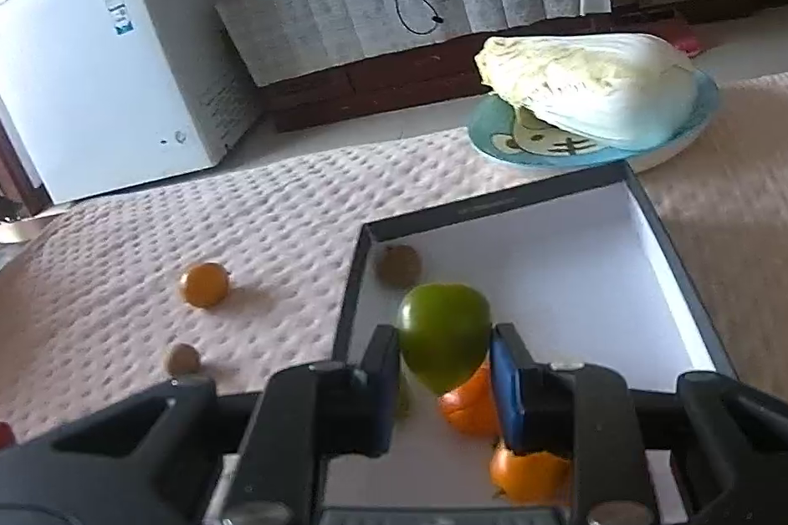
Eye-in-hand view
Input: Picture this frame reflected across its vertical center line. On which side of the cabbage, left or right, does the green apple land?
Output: Right.
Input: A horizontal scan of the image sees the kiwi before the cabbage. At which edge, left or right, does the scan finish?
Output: Right.
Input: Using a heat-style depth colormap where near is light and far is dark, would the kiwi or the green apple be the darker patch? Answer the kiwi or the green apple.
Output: The kiwi.
